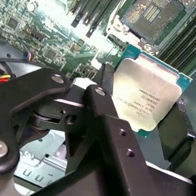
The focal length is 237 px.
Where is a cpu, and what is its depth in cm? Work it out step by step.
Pixel: (147, 98)
Edge pixels: (114, 74), (170, 109)
Apparent size = sqrt((170 - 114)**2 + (109 - 74)**2) = 66 px
Actual size ~ 4.2 cm
Depth = focal length * actual size / apparent size = 237 * 4.2 / 66 = 15.1 cm
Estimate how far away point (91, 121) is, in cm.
9.6
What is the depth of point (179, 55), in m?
0.31
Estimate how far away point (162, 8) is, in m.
0.28
